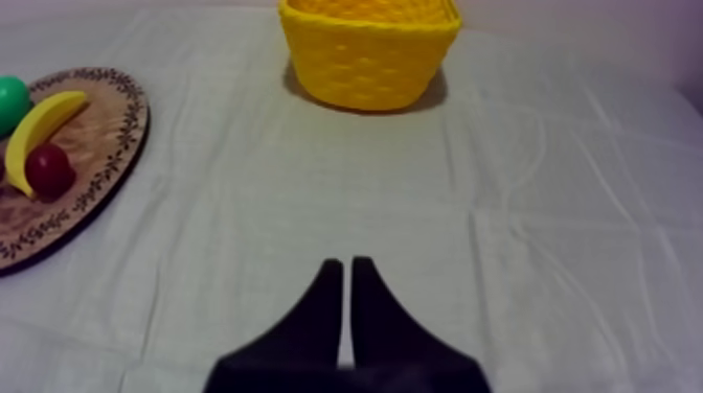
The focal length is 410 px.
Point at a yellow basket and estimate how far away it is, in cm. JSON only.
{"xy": [369, 44], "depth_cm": 34.6}
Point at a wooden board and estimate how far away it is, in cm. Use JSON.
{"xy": [100, 138], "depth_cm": 35.2}
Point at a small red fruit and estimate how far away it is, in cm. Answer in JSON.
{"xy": [49, 174], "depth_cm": 28.3}
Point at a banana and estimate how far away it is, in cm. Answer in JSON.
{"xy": [47, 116], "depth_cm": 33.6}
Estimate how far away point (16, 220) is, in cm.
27.9
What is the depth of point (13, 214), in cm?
28.4
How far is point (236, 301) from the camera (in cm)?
26.9
